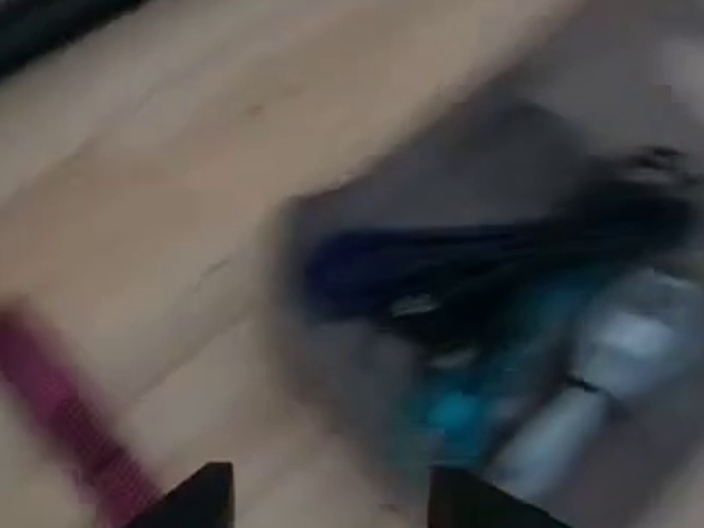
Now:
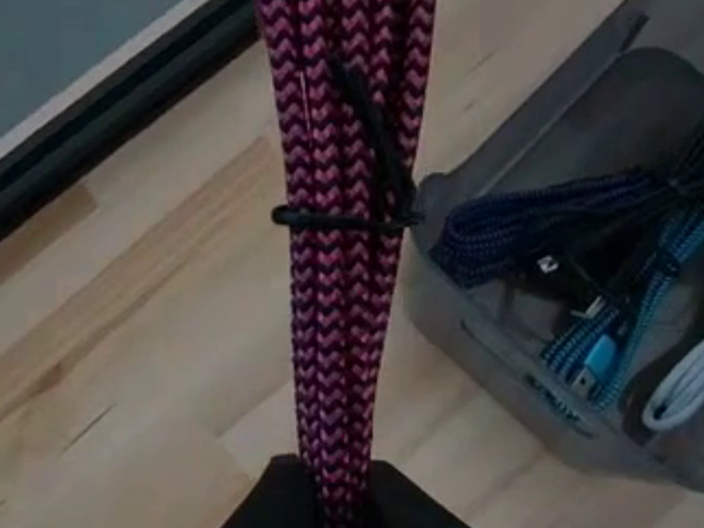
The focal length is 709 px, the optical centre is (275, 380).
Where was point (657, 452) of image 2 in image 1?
hidden
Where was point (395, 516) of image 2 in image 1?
on the gripper
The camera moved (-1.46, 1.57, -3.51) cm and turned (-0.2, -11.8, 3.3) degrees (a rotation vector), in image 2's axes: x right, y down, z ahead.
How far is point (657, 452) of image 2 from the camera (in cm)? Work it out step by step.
Same point in image 1: hidden, so can't triangulate
Depth by eye ≈ 29.1 cm
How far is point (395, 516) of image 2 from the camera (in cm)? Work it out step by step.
Same point in image 1: it moves with the camera, so can't triangulate
Depth by eye ≈ 8.4 cm
